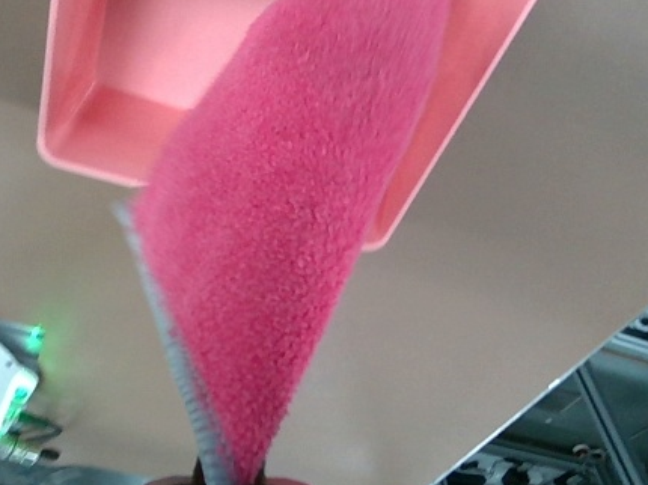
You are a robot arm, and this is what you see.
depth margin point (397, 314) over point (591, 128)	13.5 cm
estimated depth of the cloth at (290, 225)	15.8 cm
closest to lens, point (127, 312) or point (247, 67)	point (247, 67)
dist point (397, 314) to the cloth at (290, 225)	47.9 cm
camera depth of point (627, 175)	52.1 cm
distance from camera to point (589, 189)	52.8 cm
